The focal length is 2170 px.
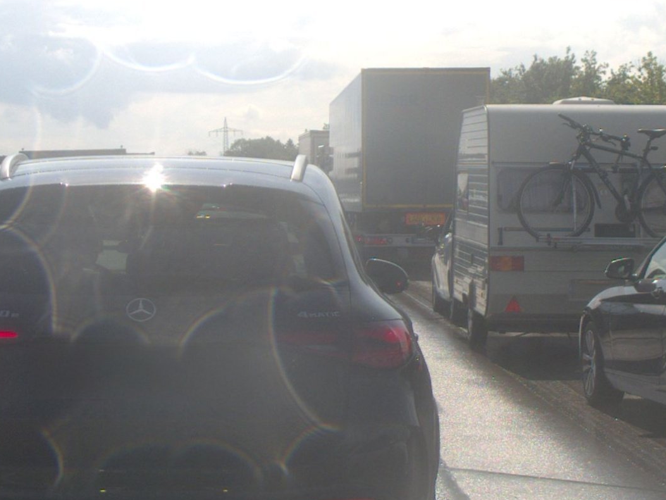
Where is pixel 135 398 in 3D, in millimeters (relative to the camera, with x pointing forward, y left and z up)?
(6384, 583, -434)

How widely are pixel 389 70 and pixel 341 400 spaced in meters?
36.7

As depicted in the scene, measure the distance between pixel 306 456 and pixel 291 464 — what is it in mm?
51

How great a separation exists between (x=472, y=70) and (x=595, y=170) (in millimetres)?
23330

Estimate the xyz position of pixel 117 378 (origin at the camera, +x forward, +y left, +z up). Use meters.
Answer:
(6.29, 0.63, -0.37)

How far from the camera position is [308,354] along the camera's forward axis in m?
6.36

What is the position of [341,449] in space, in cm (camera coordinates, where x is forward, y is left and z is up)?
(630, -2, -58)

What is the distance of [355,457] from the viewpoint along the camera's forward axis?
250 inches

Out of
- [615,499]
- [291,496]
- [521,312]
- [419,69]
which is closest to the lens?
[291,496]

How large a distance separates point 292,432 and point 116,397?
526 mm

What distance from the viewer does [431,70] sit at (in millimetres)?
42849

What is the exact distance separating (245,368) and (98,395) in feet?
1.43

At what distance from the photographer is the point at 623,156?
2002 centimetres

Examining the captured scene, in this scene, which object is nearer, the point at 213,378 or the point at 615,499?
the point at 213,378

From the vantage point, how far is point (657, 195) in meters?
23.5

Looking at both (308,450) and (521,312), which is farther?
(521,312)

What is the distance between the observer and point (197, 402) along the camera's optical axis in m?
6.30

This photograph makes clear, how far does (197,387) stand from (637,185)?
1406 centimetres

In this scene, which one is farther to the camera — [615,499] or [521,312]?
[521,312]

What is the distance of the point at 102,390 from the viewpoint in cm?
641

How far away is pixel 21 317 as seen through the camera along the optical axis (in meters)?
6.34

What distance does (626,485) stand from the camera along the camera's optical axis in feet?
39.0

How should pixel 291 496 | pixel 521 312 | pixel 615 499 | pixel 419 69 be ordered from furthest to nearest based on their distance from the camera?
pixel 419 69, pixel 521 312, pixel 615 499, pixel 291 496
